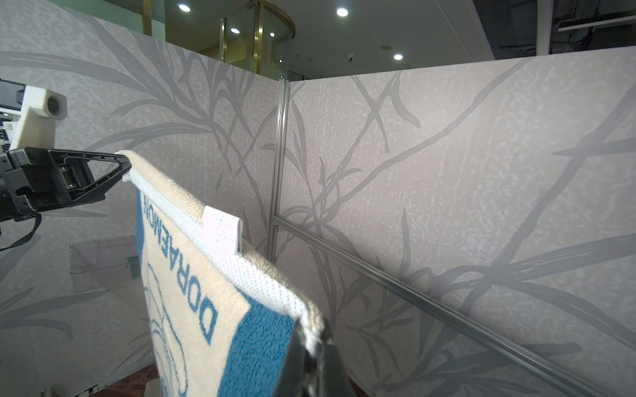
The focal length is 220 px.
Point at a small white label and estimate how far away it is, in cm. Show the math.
Location: (222, 225)
Edge pixels: (217, 245), (229, 214)
Apparent size = √((229 − 217)² + (245 − 214)²) = 33 px
Actual size ≈ 2.0 cm
Distance from the camera = focal length × actual size ÷ apparent size = 220 × 2.0 ÷ 33 = 13.3 cm
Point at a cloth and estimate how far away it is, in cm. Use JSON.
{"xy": [226, 308], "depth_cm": 12.8}
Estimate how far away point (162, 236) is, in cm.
21.8
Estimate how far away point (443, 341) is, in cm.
59.9
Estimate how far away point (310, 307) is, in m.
0.09
